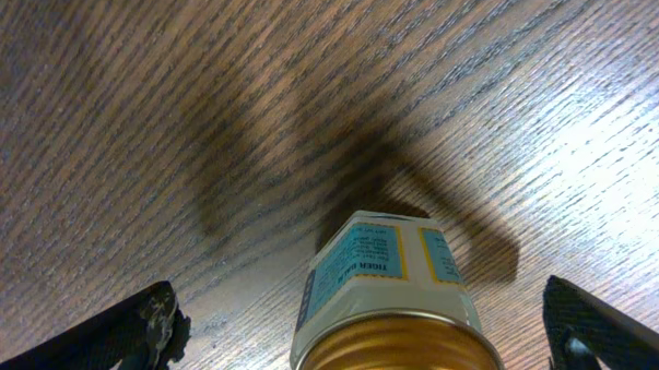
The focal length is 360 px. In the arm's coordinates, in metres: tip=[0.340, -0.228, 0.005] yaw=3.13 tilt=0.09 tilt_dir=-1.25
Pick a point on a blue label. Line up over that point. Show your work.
Blue label: pixel (440, 260)
Where the gripper would land: (347, 271)
Gap right in the picture: about 0.022 m
Gap up in the picture: about 0.019 m
Picture right, in the arm's axes = (cos(yaw), sin(yaw)) = (cos(3.13), sin(3.13)) = (-1.000, 0.012)
Picture up, in the arm's axes = (-sin(yaw), cos(yaw)) = (-0.012, -1.000)
Move = gap right * picture right + gap up * picture up = 0.022 * (-1.000, 0.012) + 0.019 * (-0.012, -1.000) = (-0.022, -0.019) m
Target = tip + move = (0.340, -0.228) + (-0.022, -0.019) = (0.318, -0.247) m
Distance to move = sqrt((-0.022)^2 + (-0.019)^2) = 0.029 m
Lined up before moving (within 0.02 m)? 0.029 >= 0.02, so no
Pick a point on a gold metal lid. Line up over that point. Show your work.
Gold metal lid: pixel (395, 341)
Where the gripper would land: (347, 271)
Gap right in the picture: about 0.010 m
Gap up in the picture: about 0.019 m (as if seen from straight overhead; perspective puts the point's pixel below the landing spot)
Picture right, in the arm's axes = (cos(yaw), sin(yaw)) = (cos(3.13), sin(3.13)) = (-1.000, 0.012)
Picture up, in the arm's axes = (-sin(yaw), cos(yaw)) = (-0.012, -1.000)
Move = gap right * picture right + gap up * picture up = 0.010 * (-1.000, 0.012) + 0.019 * (-0.012, -1.000) = (-0.010, -0.019) m
Target = tip + move = (0.340, -0.228) + (-0.010, -0.019) = (0.330, -0.247) m
Distance to move = sqrt((-0.010)^2 + (-0.019)^2) = 0.021 m
Lined up before moving (within 0.02 m)? 0.021 >= 0.02, so no
